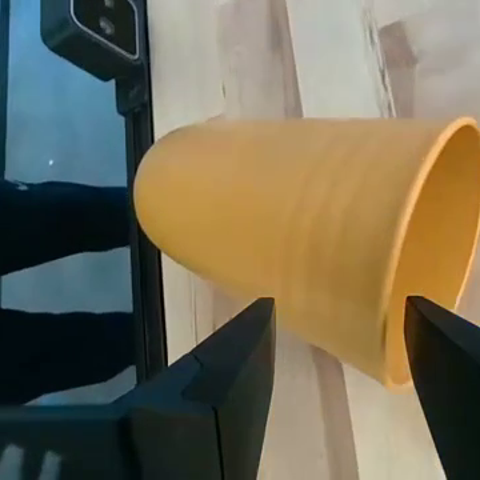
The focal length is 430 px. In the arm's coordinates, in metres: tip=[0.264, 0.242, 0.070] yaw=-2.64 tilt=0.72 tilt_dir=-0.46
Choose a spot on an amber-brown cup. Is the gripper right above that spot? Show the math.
Amber-brown cup: pixel (296, 240)
Spot straight below the gripper: (412, 322)
Offset right in the image: about -0.014 m
Offset up in the image: about 0.020 m
Image right, in the arm's axes = (cos(yaw), sin(yaw)) = (cos(-2.64), sin(-2.64)) = (-0.877, -0.481)
Image up, in the arm's axes = (-sin(yaw), cos(yaw)) = (0.481, -0.877)
Move = offset right * image right + offset up * image up = -0.014 * (-0.877, -0.481) + 0.020 * (0.481, -0.877) = (0.022, -0.011) m
Goal = tip + move = (0.264, 0.242) + (0.022, -0.011) = (0.286, 0.231) m
Distance to move = sqrt(0.022^2 + (-0.011)^2) = 0.025 m
Lined up (within 0.02 m)? 0.025 >= 0.02, so no
